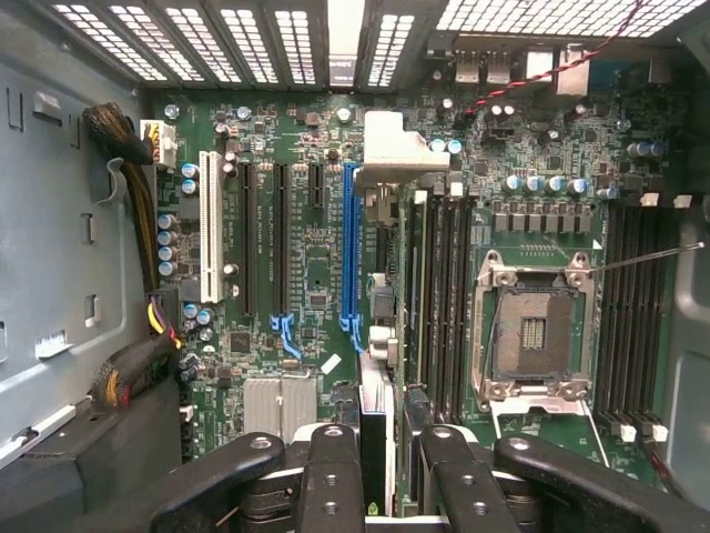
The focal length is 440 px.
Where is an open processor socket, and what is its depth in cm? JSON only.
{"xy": [534, 333], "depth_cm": 27.3}
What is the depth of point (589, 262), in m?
0.272
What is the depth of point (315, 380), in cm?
26.8
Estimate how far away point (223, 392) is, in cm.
27.0
